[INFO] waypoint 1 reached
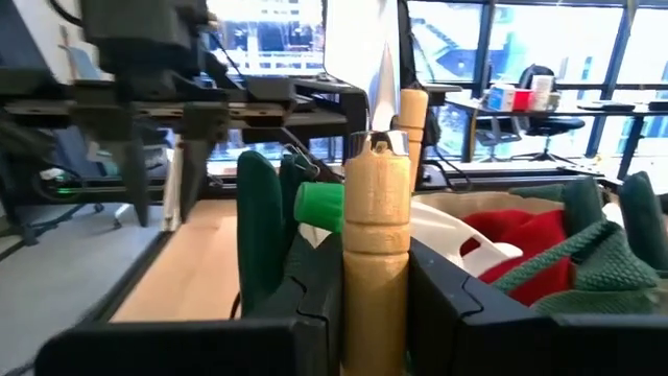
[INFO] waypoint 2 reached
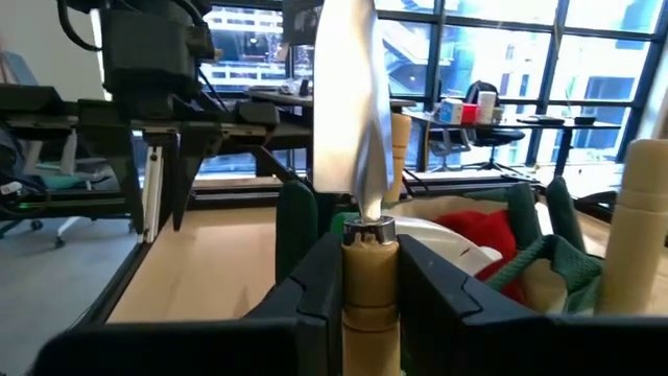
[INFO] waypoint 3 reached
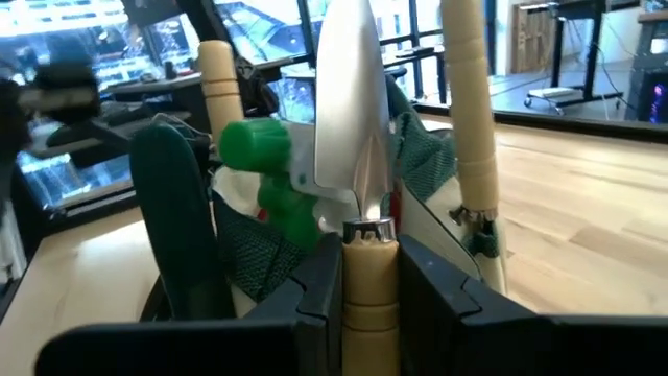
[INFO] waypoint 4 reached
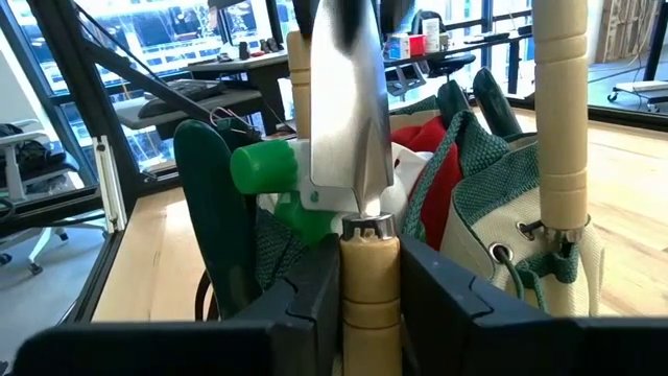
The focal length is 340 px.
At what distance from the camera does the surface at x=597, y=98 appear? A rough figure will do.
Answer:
3.1 meters.
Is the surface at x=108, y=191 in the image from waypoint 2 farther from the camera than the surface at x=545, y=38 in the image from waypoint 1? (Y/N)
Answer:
N.
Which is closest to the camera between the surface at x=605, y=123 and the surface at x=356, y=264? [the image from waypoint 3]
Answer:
The surface at x=356, y=264.
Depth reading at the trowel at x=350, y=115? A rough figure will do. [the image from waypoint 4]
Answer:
0.1 meters.
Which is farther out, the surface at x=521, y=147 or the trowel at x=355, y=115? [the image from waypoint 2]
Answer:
The surface at x=521, y=147.
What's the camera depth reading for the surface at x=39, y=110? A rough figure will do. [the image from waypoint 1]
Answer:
0.2 meters.
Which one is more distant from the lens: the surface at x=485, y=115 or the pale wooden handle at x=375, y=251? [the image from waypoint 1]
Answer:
The surface at x=485, y=115.
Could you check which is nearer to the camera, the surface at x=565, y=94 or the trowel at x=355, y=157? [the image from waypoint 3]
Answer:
The trowel at x=355, y=157.
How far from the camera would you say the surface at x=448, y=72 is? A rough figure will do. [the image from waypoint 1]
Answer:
3.5 meters.
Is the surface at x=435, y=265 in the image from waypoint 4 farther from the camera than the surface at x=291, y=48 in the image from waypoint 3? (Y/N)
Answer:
N.
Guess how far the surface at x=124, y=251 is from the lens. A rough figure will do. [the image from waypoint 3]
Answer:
0.4 meters.
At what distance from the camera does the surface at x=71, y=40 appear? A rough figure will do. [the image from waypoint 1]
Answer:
2.7 meters.
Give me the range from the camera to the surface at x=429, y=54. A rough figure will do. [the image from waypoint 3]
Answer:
2.8 meters.
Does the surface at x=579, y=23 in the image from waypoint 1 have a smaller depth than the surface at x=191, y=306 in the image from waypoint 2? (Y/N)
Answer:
N.
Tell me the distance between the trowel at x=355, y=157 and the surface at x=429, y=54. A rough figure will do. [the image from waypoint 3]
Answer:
3.0 meters.
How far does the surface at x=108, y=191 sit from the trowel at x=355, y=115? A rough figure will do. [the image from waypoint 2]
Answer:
0.6 meters.
